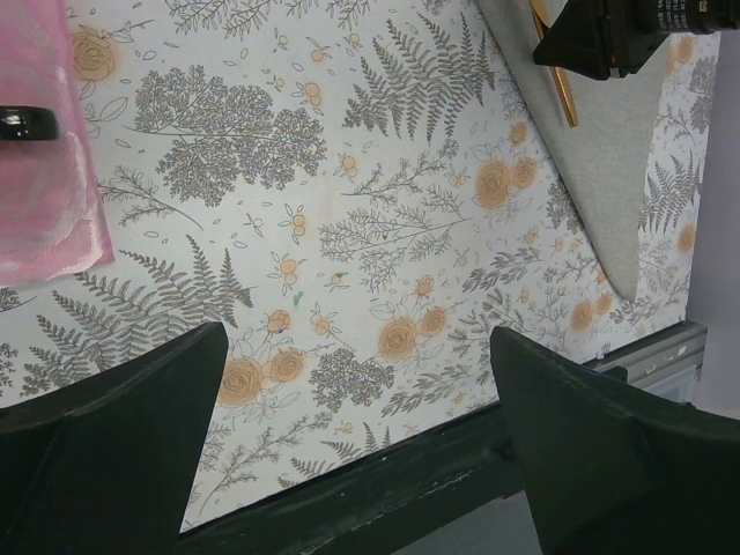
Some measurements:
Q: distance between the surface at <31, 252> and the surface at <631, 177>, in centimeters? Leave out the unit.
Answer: 58.2
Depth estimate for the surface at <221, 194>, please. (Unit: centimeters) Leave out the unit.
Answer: 31.8
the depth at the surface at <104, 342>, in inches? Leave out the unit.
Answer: 12.0
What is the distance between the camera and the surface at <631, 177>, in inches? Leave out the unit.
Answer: 20.6
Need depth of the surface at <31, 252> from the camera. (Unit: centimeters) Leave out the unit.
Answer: 26.2
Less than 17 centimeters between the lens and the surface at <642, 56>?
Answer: no
